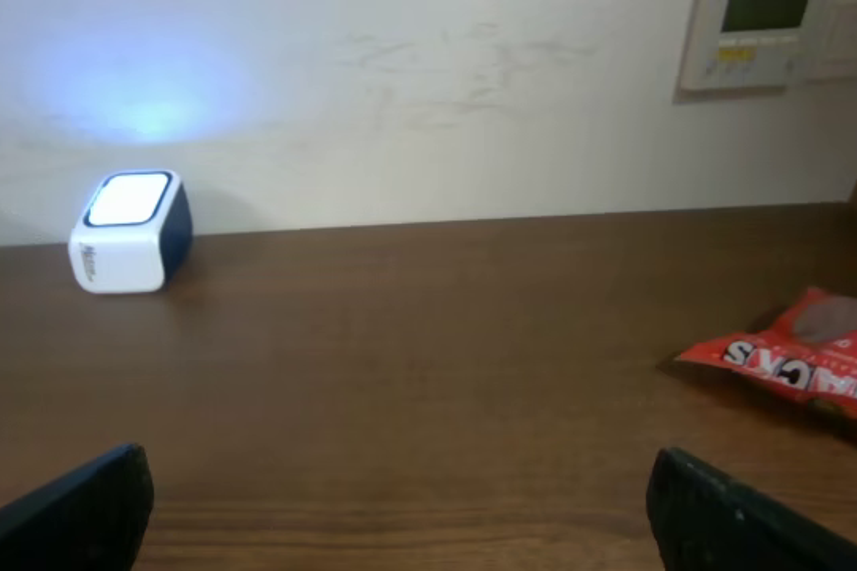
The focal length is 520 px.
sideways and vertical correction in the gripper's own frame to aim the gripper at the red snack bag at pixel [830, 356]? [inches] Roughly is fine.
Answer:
right by 10 in, down by 4 in
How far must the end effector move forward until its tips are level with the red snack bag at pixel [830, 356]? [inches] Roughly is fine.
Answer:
roughly 8 in
